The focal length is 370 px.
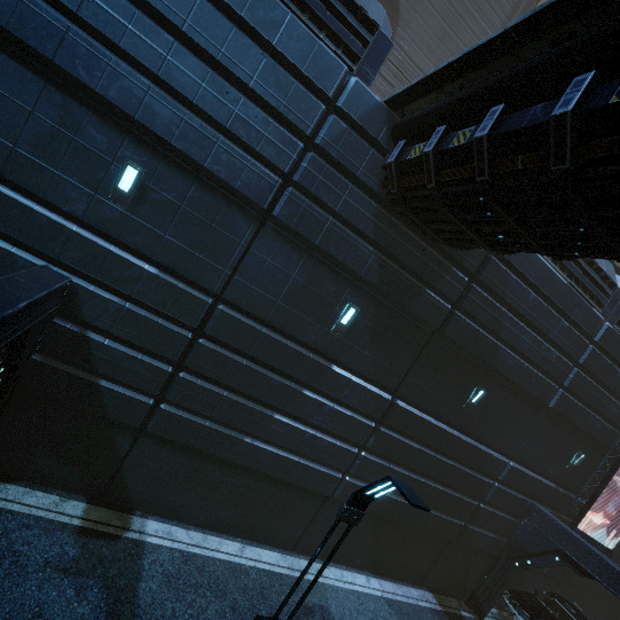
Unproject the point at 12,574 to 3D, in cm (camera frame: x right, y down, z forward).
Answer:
(-546, 485, 626)

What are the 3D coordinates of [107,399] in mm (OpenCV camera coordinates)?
(-4681, 2073, 8183)

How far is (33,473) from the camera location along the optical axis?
818 centimetres

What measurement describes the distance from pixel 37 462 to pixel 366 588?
10.6 m

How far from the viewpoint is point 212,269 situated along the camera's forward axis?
8563 mm

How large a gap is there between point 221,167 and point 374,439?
851 centimetres

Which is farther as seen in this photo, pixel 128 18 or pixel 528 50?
pixel 128 18

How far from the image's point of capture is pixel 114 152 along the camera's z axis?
24.4 ft

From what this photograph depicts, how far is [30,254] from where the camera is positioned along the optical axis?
23.6 feet

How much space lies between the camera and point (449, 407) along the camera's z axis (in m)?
12.0

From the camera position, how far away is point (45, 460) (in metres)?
8.20

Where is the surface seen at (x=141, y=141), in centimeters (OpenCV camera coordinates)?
(-345, -341, 757)

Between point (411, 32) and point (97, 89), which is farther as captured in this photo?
point (411, 32)

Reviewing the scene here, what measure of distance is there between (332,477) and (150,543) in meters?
5.16

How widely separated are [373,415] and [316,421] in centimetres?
178

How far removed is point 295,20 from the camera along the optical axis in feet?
25.8

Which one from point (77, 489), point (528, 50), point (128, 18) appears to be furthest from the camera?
point (77, 489)

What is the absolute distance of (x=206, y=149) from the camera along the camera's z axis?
7.81m

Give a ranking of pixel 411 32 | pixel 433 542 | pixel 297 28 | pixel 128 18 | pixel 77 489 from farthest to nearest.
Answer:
pixel 411 32, pixel 433 542, pixel 77 489, pixel 297 28, pixel 128 18

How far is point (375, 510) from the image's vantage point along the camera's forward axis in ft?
38.3

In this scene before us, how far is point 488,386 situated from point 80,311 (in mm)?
12091

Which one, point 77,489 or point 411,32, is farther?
point 411,32

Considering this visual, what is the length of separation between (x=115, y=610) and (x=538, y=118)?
11.0 m
